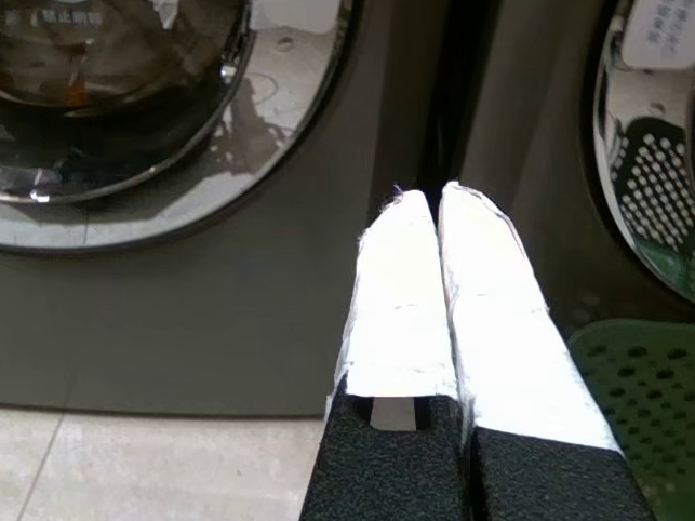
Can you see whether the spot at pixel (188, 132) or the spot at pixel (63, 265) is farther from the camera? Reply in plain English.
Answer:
It's the spot at pixel (63, 265).
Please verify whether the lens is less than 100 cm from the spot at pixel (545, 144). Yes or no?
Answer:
yes
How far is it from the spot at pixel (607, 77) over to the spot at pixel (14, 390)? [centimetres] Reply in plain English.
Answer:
71.1 cm or so.
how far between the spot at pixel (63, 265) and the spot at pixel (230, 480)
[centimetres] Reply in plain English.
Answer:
Around 31.8 cm, point to point.
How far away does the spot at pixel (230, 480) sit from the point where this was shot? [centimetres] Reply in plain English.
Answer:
It's roughly 80.8 cm from the lens.
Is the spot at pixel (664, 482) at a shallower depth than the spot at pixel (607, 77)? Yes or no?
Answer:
no
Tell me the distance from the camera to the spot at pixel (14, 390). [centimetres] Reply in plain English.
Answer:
It's 81.1 cm away.
